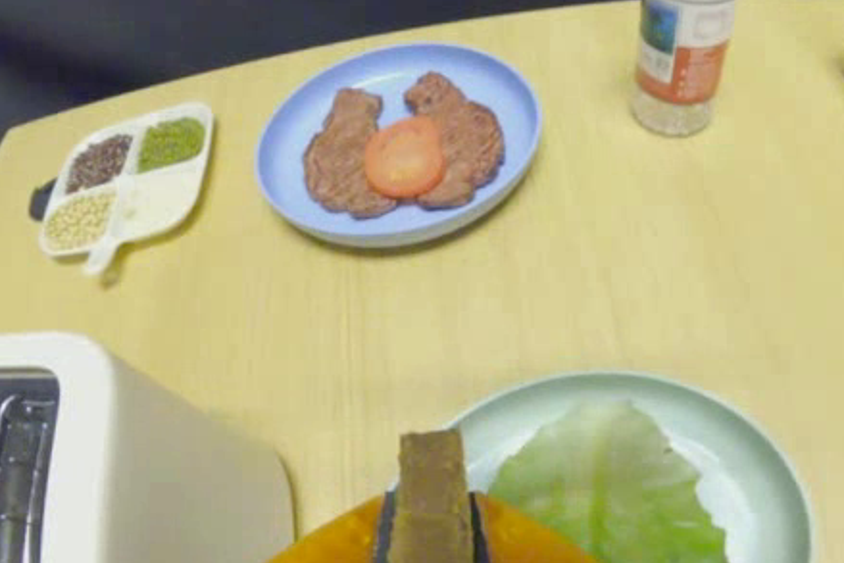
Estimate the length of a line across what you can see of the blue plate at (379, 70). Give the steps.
Actual size: about 20.6 cm
Opposite edges: (258, 145), (537, 145)
Size in the image = 537 - 258 = 279 px
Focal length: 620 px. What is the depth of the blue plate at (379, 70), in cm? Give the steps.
Depth = focal length * actual size / size in the image = 620 * 20.6 / 279 = 45.8 cm
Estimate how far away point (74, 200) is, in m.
0.444
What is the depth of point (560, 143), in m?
0.443
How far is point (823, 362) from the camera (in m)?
0.296
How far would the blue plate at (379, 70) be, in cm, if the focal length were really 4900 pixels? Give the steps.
Depth = focal length * actual size / size in the image = 4900 * 20.6 / 279 = 361.8 cm
